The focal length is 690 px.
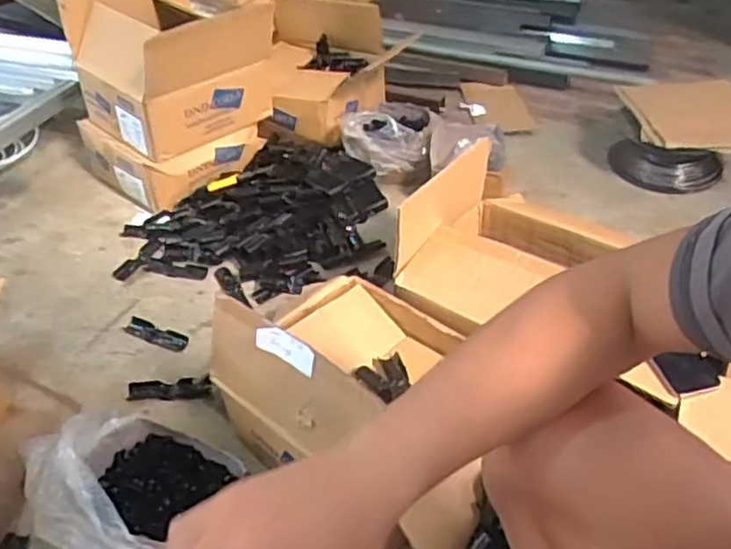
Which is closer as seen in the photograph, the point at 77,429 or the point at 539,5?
the point at 77,429

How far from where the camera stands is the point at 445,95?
1.808m

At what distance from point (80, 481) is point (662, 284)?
72.3 cm

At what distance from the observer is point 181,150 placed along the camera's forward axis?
142.7 cm

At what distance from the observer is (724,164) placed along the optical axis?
1451 mm

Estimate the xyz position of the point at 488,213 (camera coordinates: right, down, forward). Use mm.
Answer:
(213, -106, 1191)

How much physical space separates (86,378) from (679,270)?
954 mm

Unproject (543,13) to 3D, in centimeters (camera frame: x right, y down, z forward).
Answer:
(58.1, -84.9, 222.4)

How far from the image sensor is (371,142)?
4.823 ft

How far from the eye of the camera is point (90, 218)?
4.842 feet

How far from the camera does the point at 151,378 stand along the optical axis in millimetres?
1116

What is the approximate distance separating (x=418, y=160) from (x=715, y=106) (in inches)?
27.79

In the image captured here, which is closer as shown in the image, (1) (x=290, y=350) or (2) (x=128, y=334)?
(1) (x=290, y=350)

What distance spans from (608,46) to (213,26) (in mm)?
1289

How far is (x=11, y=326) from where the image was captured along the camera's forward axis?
4.053 ft

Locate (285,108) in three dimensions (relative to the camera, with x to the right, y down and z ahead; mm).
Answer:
(-184, -383, 1592)

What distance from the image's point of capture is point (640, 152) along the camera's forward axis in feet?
4.882

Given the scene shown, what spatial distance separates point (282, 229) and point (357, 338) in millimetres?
383

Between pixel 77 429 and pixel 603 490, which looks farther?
pixel 77 429

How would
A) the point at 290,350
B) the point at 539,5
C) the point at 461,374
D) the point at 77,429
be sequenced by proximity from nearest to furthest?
1. the point at 461,374
2. the point at 290,350
3. the point at 77,429
4. the point at 539,5

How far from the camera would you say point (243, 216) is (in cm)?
134.8

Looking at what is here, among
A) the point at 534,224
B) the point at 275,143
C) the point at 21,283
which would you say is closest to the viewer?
the point at 534,224

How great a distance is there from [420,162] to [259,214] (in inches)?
14.91
